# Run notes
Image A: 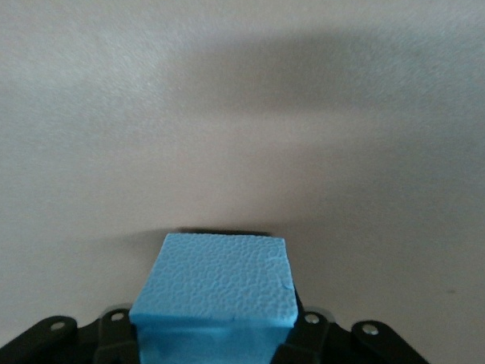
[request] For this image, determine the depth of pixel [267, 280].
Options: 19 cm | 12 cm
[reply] 12 cm
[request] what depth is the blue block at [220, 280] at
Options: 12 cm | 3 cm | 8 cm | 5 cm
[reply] 12 cm
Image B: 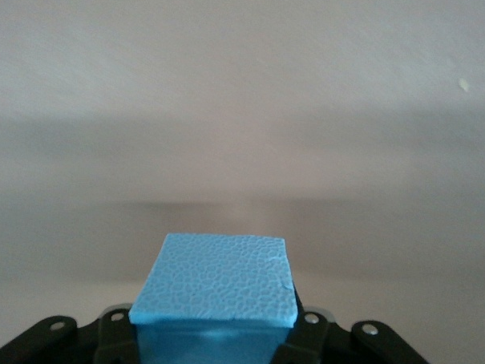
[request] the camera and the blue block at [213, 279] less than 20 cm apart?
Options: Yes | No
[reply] Yes
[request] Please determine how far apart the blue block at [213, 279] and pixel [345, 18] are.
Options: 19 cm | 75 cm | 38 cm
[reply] 19 cm
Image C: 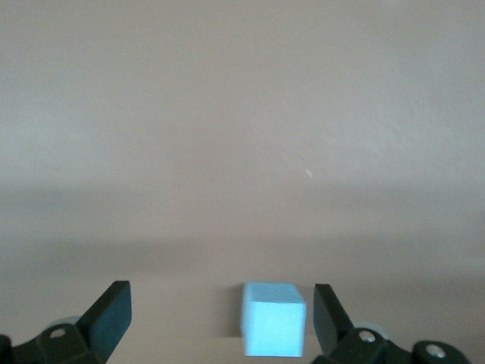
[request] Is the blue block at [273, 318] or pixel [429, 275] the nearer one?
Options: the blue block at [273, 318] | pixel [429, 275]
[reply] the blue block at [273, 318]
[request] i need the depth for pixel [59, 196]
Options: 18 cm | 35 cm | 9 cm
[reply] 35 cm
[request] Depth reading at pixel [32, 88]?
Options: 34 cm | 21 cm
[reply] 34 cm
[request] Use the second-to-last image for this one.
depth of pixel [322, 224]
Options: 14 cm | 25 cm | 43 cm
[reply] 25 cm
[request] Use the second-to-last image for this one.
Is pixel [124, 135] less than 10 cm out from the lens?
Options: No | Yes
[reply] No
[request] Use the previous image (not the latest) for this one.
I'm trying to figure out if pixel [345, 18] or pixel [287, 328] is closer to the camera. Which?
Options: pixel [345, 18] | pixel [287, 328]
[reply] pixel [287, 328]
